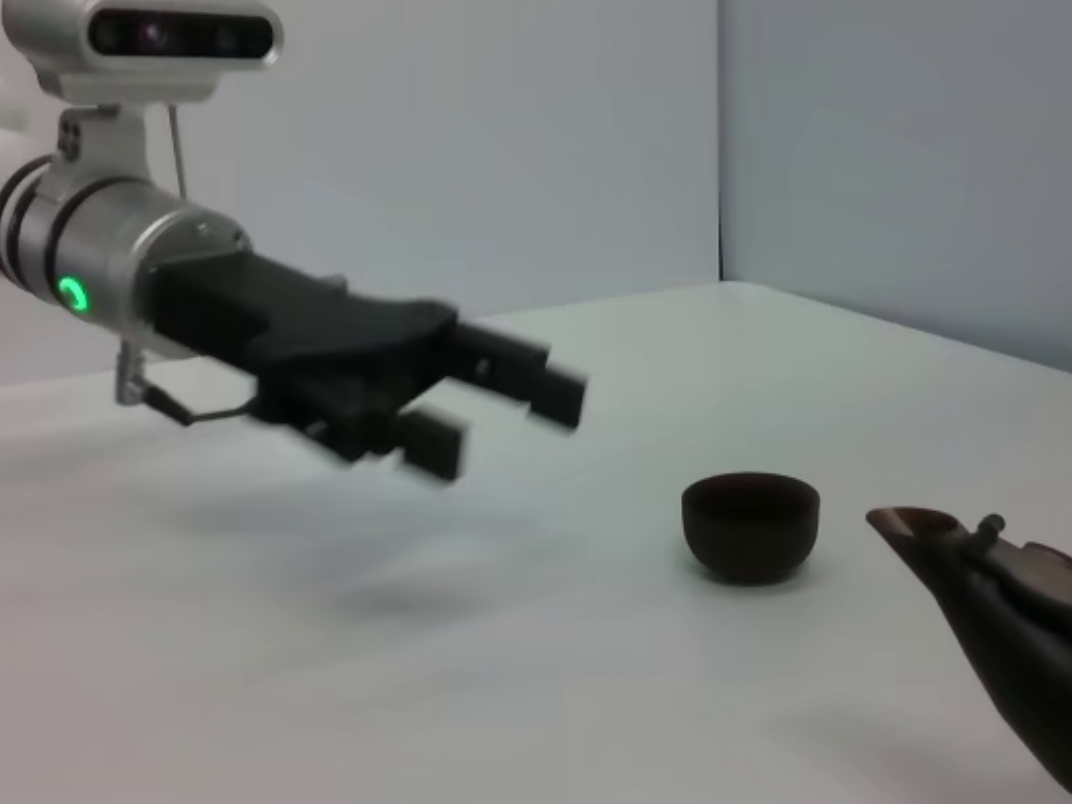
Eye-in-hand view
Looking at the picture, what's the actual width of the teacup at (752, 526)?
4.8 centimetres
